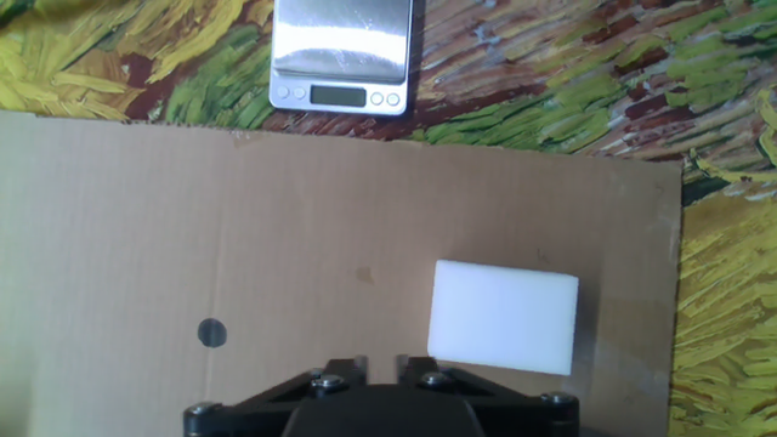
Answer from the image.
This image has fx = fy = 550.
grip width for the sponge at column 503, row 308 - 69 millimetres.
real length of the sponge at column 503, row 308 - 99 millimetres.
